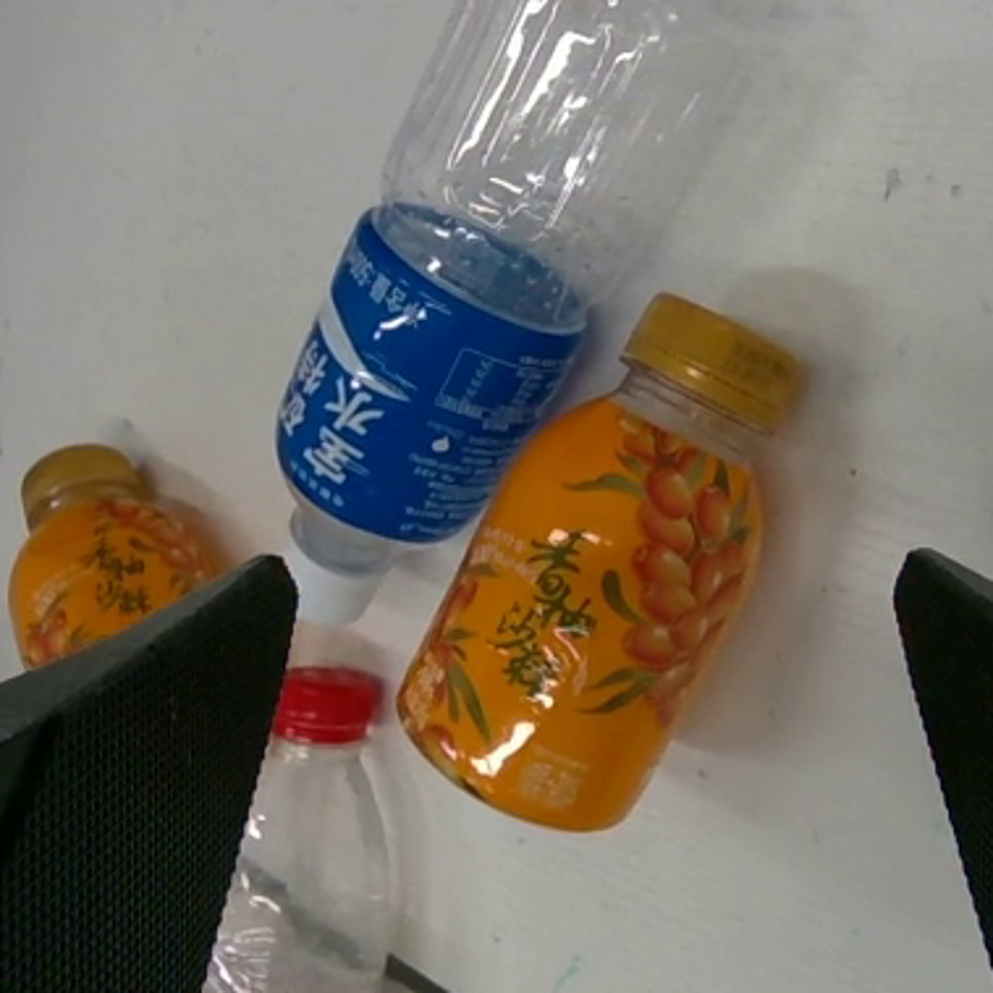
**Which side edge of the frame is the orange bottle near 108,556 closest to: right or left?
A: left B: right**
A

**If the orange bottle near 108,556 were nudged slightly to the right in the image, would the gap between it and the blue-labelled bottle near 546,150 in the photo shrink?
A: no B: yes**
B

